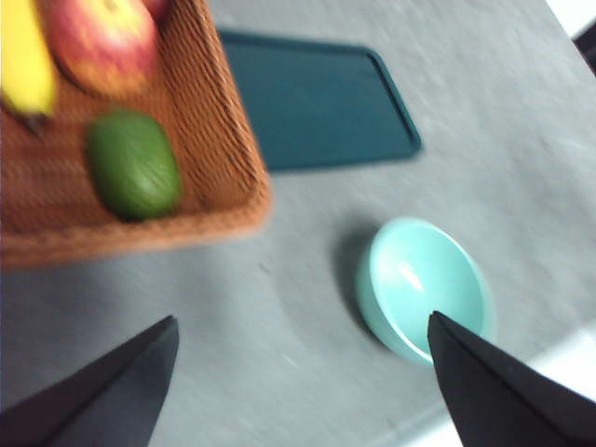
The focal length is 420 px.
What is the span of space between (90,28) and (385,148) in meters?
0.308

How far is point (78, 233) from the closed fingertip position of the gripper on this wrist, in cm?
17.3

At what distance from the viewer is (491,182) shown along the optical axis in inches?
21.62

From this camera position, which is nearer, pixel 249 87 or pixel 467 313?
pixel 467 313

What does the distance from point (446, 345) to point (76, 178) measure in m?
0.282

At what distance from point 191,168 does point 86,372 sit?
26.5cm

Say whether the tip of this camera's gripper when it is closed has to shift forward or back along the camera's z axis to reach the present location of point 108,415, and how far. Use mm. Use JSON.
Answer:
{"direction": "back", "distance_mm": 36}

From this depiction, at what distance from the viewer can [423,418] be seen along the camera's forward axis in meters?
0.355

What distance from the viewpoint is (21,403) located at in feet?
0.257

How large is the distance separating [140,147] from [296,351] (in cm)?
18.6

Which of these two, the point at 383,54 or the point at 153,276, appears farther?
the point at 383,54

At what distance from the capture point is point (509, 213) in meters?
0.539

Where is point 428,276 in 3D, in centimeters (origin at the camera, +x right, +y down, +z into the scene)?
(11.8, 5.0, 40.3)

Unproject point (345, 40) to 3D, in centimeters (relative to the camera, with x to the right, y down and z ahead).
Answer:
(5.1, -23.1, 53.3)

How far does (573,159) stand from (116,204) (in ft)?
2.287

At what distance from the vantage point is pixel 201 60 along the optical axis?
0.338 meters

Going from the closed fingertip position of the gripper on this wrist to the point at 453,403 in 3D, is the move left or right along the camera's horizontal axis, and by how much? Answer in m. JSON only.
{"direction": "right", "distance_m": 0.036}

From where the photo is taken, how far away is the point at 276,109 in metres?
0.425

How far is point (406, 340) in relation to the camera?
0.324m

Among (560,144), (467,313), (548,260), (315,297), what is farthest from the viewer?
(560,144)

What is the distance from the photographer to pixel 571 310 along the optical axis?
1.677 feet

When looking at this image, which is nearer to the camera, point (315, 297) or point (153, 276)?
point (153, 276)

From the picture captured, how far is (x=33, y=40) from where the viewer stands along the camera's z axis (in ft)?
0.911

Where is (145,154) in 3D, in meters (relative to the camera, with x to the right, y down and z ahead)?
(-0.101, -0.045, 0.270)

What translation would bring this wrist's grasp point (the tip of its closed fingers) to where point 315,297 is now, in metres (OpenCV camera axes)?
(0.008, 0.032, 0.233)

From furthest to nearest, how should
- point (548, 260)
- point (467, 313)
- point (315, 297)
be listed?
point (548, 260) > point (467, 313) > point (315, 297)

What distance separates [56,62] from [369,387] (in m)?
0.345
